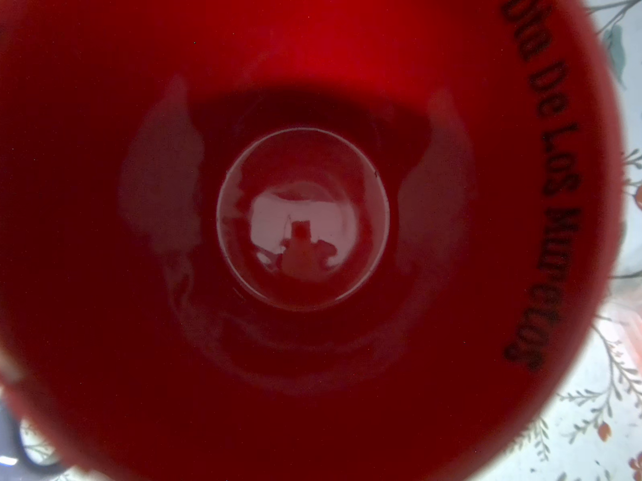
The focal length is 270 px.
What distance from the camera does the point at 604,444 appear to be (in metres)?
0.163

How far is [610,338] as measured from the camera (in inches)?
6.32

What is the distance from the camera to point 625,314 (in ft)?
0.516

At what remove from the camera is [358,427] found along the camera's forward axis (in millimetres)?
68

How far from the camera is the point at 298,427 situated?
70mm

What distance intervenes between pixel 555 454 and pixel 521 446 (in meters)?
0.021

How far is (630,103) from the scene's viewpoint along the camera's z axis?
0.154 metres

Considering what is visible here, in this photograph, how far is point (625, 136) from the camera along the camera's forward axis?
156 mm

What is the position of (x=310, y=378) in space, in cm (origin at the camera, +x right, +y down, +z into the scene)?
(-0.4, 4.2, 8.9)

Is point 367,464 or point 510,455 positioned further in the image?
point 510,455

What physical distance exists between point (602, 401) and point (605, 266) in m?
0.185

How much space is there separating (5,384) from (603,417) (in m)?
0.259

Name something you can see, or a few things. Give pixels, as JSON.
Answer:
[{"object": "black mug", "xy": [303, 217]}]

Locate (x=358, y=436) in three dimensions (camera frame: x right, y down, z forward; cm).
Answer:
(0.9, 4.4, 6.5)

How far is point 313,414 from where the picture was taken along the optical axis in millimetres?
75

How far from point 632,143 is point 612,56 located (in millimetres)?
48
